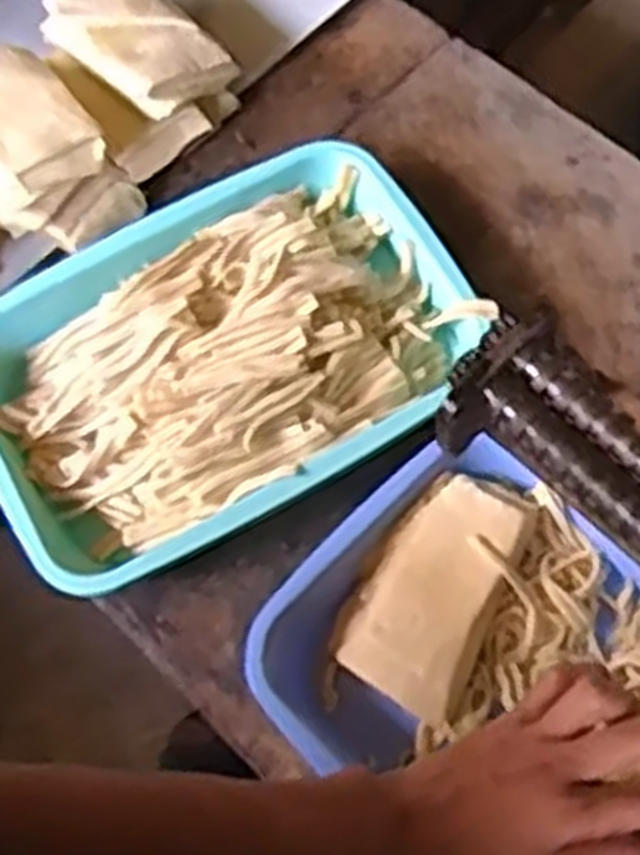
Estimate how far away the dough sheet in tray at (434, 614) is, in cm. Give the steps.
Edges: (483, 482), (386, 697)
Real size ~ 13.6 cm
Apparent size = sqrt((483 - 386)**2 + (697 - 482)**2) = 236 px
Focal length ~ 1180 px
Depth = focal length * real size / apparent size = 1180 * 13.6 / 236 = 68.0 cm
